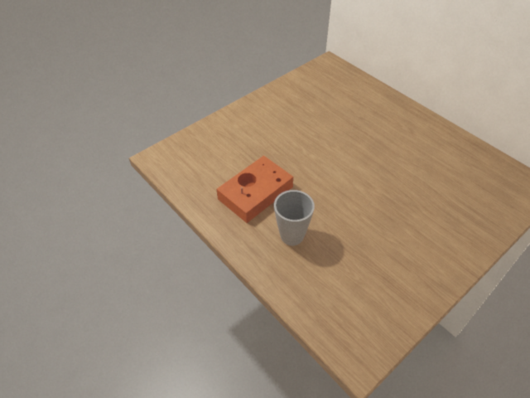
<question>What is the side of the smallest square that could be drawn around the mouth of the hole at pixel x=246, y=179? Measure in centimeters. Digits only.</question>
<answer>4.3</answer>
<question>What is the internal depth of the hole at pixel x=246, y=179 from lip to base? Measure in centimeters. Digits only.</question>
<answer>2.8</answer>
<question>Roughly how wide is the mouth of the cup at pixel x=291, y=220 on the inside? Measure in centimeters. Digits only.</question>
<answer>7.1</answer>
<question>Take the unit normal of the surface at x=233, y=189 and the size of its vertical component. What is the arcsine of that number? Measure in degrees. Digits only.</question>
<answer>90</answer>
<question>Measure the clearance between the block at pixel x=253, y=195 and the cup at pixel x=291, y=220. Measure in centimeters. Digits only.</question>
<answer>6.0</answer>
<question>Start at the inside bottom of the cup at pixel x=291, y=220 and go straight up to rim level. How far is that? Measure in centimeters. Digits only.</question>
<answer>9.7</answer>
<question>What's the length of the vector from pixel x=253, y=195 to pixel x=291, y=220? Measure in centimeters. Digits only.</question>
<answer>15.6</answer>
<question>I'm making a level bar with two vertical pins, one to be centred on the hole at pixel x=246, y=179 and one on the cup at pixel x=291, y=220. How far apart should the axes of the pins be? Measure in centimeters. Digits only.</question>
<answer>16.0</answer>
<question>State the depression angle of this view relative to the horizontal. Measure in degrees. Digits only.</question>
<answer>50</answer>
